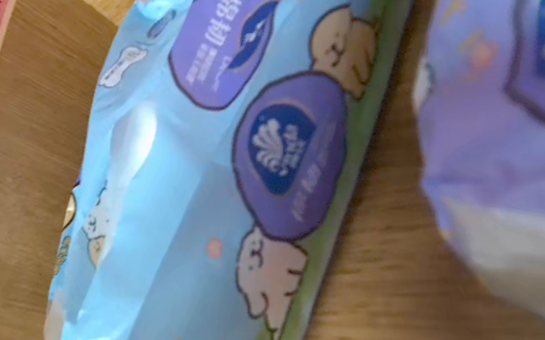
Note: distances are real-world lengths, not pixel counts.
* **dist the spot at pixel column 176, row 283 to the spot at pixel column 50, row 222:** 0.114 metres
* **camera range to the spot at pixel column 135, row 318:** 0.113 metres
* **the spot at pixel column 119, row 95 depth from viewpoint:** 0.159 metres
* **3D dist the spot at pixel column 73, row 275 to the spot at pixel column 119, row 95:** 0.062 metres
